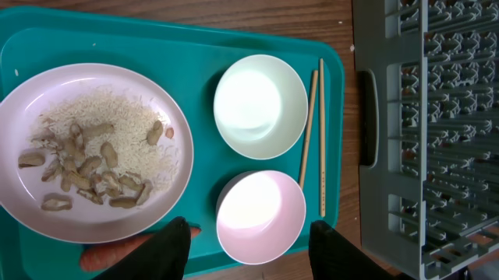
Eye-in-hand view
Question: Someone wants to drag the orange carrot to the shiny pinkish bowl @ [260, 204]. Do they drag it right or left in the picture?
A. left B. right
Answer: B

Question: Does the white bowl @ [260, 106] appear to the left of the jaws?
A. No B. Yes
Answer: A

